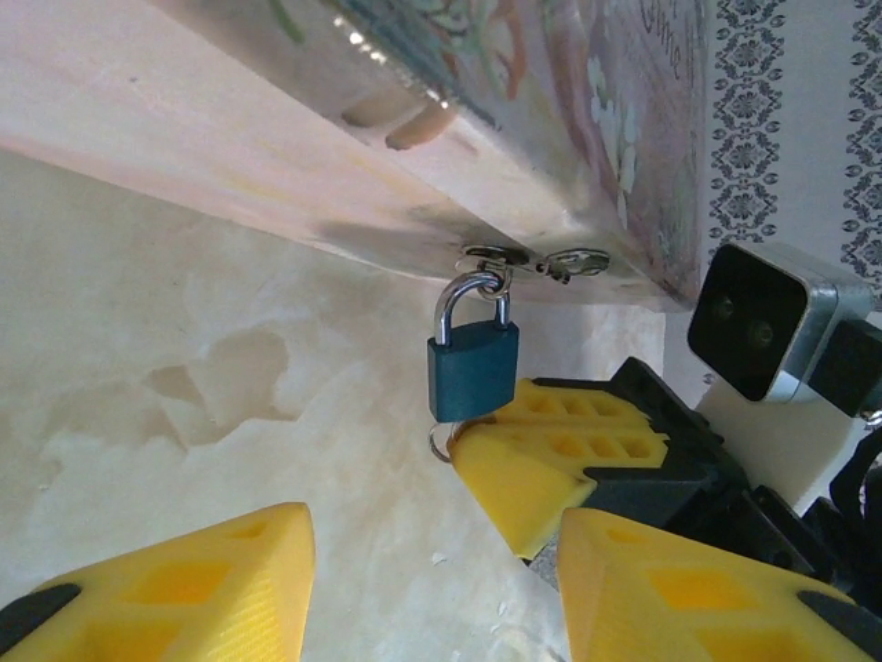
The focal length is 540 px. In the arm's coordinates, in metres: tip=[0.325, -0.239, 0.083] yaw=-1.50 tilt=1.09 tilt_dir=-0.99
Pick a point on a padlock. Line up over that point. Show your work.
Padlock: pixel (473, 357)
Going straight down, the gripper lands at: (191, 476)
Offset right in the picture ~ 0.047 m
Offset up in the picture ~ 0.029 m
Picture right, in the arm's axes = (cos(yaw), sin(yaw)) = (cos(-1.50), sin(-1.50)) = (0.071, -0.997)
Picture up, in the arm's axes = (-sin(yaw), cos(yaw)) = (0.997, 0.071)
Move = offset right * picture right + offset up * picture up = 0.047 * (0.071, -0.997) + 0.029 * (0.997, 0.071) = (0.032, -0.045) m
Target = tip + move = (0.325, -0.239) + (0.032, -0.045) = (0.357, -0.284) m
Length of the move = sqrt(0.032**2 + (-0.045)**2) = 0.055 m
Lined up before the move (within 0.02 m)? 0.055 >= 0.02, so no
